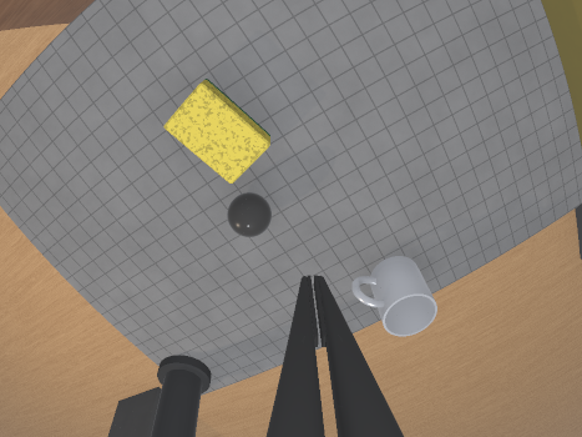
**Tell me which of the mug at (394, 287) and the sponge at (218, 131) is more distant from the lens. Answer in a sentence.**
The mug sits farther back.

**From this vantage point, how far off is the ball at (249, 215), in mm? Answer in a sentence.**
It's roughly 410 mm from the lens.

**Estimate how far from the lens the spot at pixel (449, 412) is. (Unit: mm) Answer in a sentence.**
I'd say 1861 mm.

